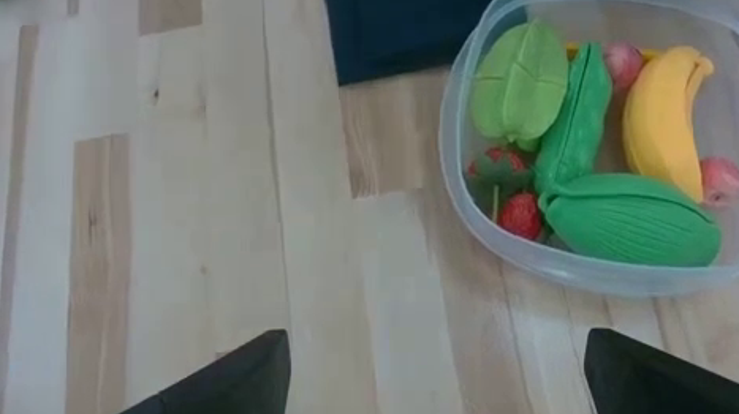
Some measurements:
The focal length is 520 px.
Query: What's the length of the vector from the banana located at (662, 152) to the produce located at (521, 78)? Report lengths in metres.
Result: About 0.084 metres apart.
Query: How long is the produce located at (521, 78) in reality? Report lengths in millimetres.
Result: Maybe 71 millimetres.
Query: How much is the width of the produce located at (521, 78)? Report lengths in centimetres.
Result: About 4.8 centimetres across.
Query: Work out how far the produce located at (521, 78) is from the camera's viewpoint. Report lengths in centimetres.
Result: Maybe 27.3 centimetres.
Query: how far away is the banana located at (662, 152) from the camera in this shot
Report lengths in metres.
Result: I'd say 0.268 metres.
